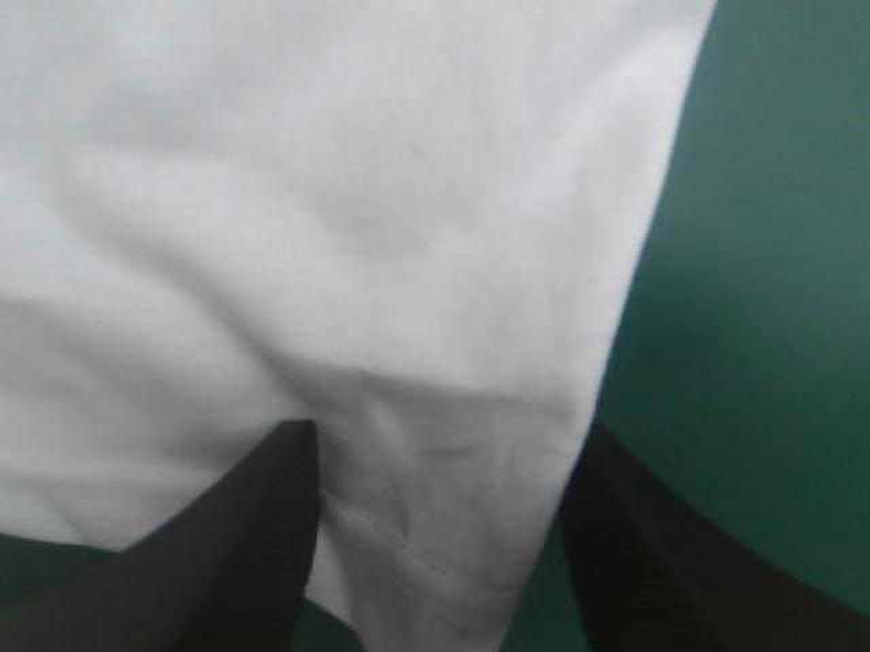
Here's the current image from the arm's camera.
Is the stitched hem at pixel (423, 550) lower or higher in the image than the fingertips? The stitched hem at pixel (423, 550) is lower in the image.
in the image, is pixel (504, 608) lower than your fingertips Yes.
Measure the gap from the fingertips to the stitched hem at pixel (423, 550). I estimate 0.6 in.
